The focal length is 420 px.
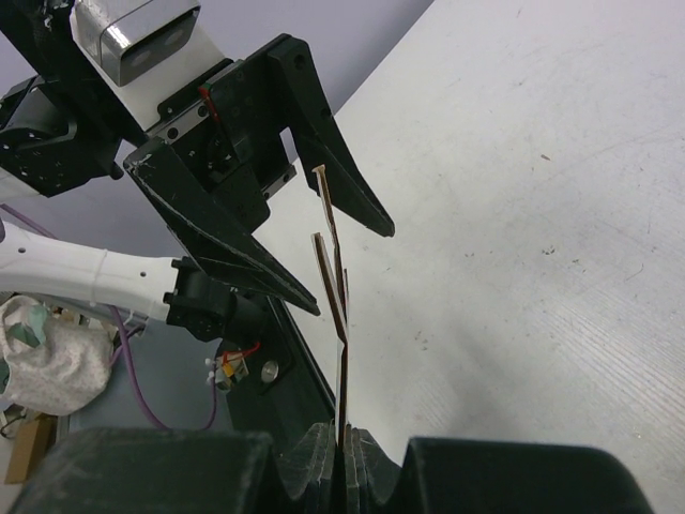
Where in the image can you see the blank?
(341,381)

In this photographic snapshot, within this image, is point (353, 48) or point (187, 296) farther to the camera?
point (353, 48)

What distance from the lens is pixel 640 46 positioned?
0.402 meters

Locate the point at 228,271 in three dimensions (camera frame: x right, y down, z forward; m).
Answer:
(-0.060, 0.009, 0.227)

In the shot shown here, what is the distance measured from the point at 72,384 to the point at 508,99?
86.8 cm

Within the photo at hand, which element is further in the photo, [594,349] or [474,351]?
[474,351]

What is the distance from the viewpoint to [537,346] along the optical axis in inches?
13.83

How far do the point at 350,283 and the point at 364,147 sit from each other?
0.689 ft

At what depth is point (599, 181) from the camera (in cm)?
37.5

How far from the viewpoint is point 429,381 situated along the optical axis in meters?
0.399

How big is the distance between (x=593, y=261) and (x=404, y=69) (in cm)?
40.9

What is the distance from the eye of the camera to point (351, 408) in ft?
1.445

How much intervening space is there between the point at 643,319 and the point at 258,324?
0.422 metres

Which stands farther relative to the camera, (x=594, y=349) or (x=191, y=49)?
(x=594, y=349)

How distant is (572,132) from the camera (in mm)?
411

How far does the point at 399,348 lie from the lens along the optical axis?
435mm

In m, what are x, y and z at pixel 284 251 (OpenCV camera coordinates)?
(-0.082, -0.007, 0.622)

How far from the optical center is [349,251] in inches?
21.15
